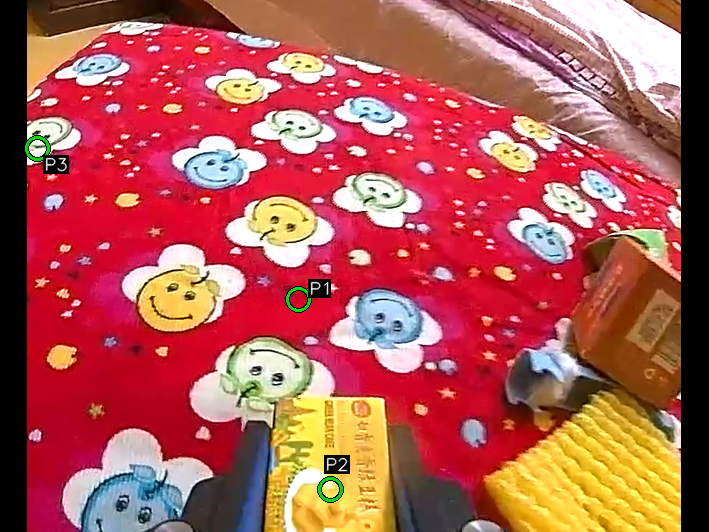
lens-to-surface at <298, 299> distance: 17.9 centimetres.
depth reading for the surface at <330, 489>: 9.5 centimetres.
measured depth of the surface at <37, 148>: 19.4 centimetres.
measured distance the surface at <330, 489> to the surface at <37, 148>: 19.5 centimetres.
